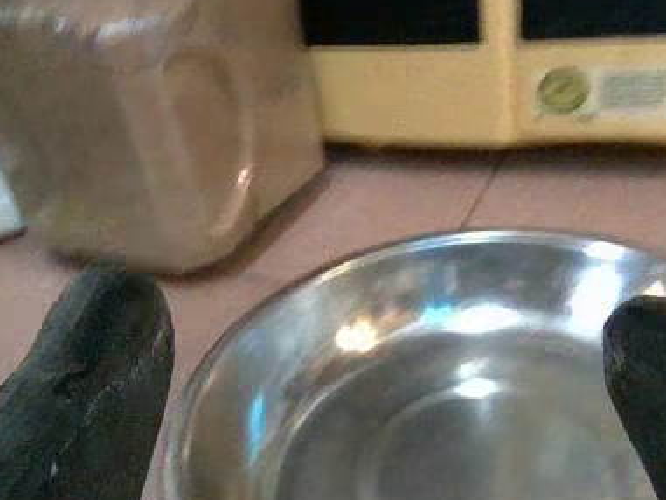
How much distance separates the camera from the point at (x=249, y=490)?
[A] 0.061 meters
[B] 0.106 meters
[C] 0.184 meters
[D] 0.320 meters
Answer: [C] 0.184 meters
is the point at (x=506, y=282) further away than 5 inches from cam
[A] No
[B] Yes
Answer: [B] Yes
